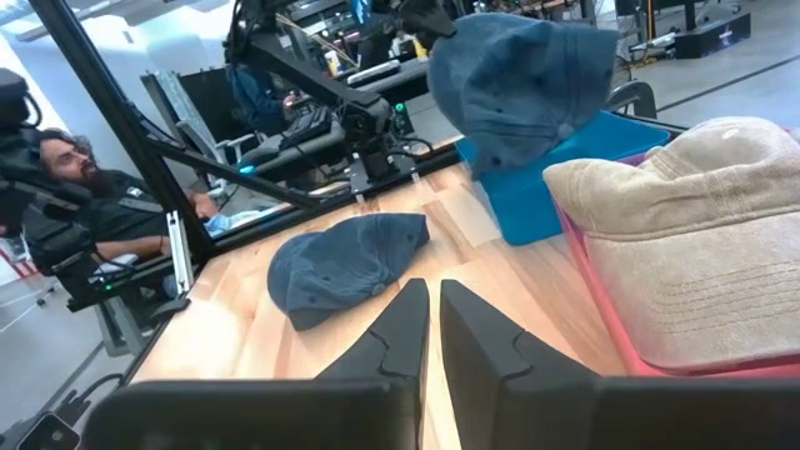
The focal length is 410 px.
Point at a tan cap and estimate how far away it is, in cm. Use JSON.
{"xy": [700, 238], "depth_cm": 21.5}
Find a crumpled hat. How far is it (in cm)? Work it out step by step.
Location: (344, 264)
Edges: (272, 297), (427, 222)
Size in pixels = sqrt((427 - 272)^2 + (297 - 222)^2) = 172 px
True size: about 20.5 cm
Distance = focal length * true size / size in pixels = 410 * 20.5 / 172 = 48.9 cm
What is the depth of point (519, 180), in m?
0.46
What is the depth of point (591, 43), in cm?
40.1
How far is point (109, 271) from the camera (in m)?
0.79
